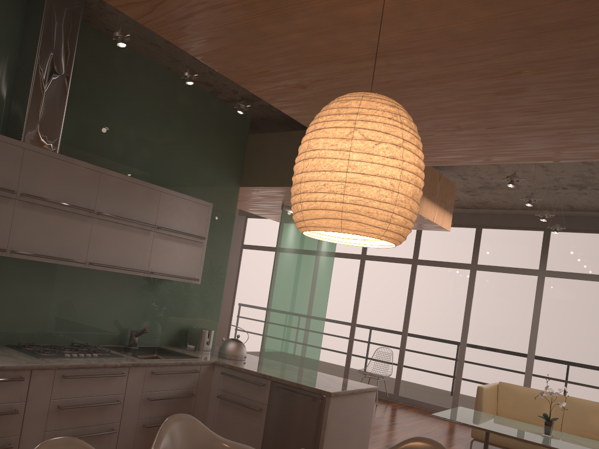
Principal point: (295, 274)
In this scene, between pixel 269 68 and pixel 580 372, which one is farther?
pixel 580 372

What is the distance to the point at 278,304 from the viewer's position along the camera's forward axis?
6329 mm

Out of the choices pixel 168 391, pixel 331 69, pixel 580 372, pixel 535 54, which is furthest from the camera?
pixel 580 372

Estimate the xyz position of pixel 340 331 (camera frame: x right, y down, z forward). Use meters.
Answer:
(0.83, 1.07, 9.68)

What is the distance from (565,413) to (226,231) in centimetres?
464

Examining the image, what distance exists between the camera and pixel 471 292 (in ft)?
27.4

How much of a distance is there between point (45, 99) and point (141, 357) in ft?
7.49

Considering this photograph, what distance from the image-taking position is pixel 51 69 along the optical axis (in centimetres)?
352

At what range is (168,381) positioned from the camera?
407cm

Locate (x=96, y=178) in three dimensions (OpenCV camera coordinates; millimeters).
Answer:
(-1450, -700, 3764)

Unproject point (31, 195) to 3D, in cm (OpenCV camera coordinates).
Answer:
(-172, -51, 335)

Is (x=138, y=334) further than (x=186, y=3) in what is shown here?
Yes

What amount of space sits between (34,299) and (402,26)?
3.18m

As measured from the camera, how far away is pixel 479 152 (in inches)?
149

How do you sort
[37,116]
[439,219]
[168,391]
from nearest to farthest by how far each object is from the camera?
[37,116]
[168,391]
[439,219]

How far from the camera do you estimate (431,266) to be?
879cm

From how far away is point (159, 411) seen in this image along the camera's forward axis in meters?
4.03

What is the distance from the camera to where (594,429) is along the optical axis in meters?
6.06

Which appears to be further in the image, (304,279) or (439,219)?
(304,279)

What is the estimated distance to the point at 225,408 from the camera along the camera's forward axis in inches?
171

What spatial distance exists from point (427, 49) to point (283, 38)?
0.69 meters

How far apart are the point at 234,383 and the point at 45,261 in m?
1.75

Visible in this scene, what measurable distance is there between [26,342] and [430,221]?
4.22 m
